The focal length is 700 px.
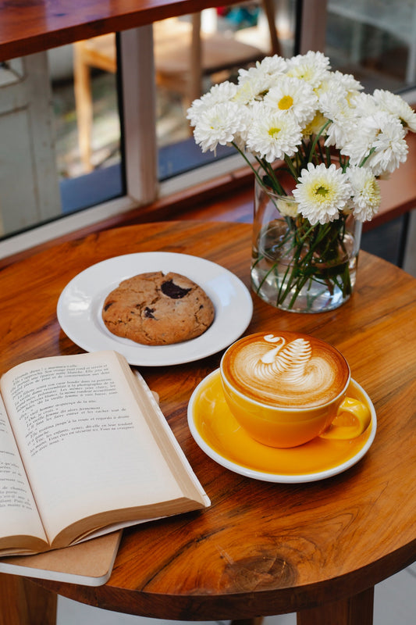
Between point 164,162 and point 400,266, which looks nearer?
point 164,162

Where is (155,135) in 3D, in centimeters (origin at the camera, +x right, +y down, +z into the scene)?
(-12, -40, 159)

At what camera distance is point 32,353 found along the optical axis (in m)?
0.95

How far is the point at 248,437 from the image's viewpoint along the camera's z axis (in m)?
0.80

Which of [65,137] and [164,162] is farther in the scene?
[65,137]

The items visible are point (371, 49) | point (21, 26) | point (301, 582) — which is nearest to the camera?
point (301, 582)

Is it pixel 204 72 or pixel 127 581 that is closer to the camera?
pixel 127 581

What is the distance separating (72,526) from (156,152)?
1122 millimetres

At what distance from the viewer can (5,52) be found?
1046mm

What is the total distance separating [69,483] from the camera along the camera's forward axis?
2.24 feet

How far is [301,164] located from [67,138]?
1521 millimetres

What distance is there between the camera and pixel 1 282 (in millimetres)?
1112

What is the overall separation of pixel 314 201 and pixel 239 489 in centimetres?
36

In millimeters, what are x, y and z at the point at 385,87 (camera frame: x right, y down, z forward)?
(600, -756, 2361)

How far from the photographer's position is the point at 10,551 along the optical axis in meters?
0.64

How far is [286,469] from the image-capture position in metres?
0.75

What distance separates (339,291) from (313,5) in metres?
1.03

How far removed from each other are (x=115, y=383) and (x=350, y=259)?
41cm

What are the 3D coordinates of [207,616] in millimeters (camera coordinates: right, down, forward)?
(-1, 285, 657)

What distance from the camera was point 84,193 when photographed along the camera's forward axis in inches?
66.7

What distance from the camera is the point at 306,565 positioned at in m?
0.67

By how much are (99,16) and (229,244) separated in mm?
429

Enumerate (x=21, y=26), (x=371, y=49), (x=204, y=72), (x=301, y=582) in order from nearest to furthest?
(x=301, y=582)
(x=21, y=26)
(x=204, y=72)
(x=371, y=49)
